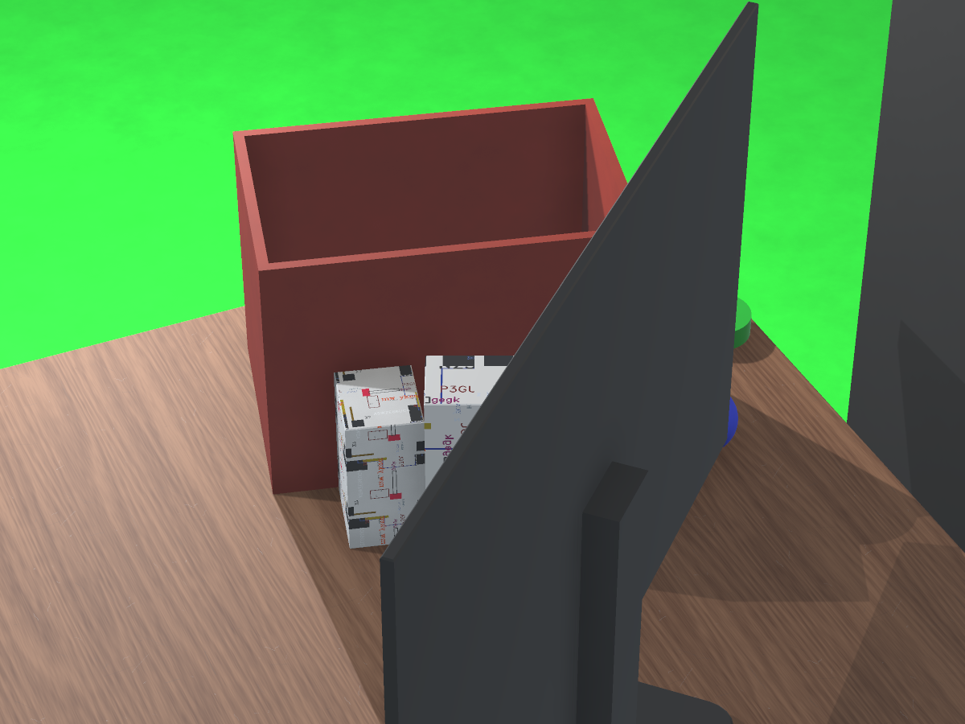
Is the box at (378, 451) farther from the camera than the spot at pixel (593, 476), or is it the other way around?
The box at (378, 451)
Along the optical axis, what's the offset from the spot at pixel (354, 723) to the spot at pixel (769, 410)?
Around 1.0 feet
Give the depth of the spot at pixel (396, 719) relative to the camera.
Around 4.5 feet
